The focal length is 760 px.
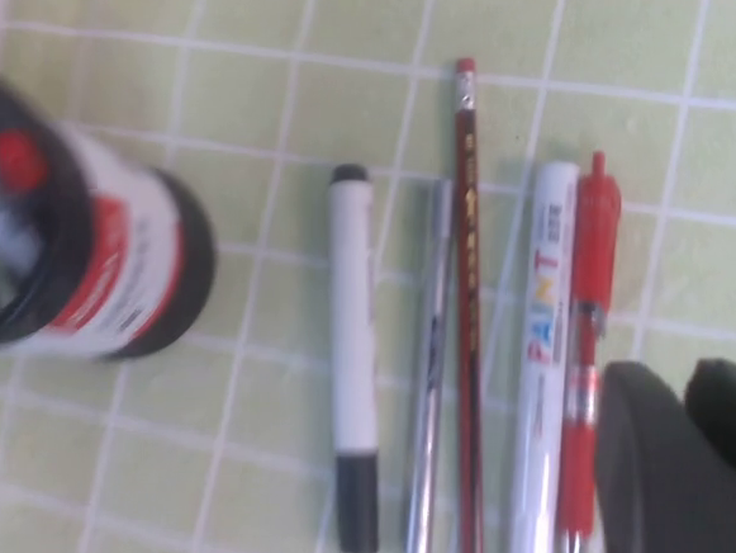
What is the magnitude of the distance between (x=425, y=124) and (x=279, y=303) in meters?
0.09

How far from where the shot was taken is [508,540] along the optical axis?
7.2 centimetres

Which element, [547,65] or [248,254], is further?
[248,254]

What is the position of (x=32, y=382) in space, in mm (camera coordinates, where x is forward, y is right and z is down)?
(329, -143, 45)

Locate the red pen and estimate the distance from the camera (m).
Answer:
(590, 348), 0.262 m

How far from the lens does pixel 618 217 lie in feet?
0.88

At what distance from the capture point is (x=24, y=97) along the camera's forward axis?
34.5cm

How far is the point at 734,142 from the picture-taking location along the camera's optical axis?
0.27 m

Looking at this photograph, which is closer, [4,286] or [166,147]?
[4,286]

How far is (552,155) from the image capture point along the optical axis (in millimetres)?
282

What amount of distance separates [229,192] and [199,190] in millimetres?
14

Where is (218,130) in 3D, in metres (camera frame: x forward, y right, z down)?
(0.319, -0.062, -0.061)

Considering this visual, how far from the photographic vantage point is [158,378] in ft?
1.03

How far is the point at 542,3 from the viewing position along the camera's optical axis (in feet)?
0.94

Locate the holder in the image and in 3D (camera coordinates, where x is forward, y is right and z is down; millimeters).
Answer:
(79, 258), at (228, -85, -5)

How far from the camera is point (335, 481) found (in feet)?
0.95

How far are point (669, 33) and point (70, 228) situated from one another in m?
0.21

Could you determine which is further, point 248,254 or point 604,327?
point 248,254

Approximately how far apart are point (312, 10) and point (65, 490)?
22.2 cm
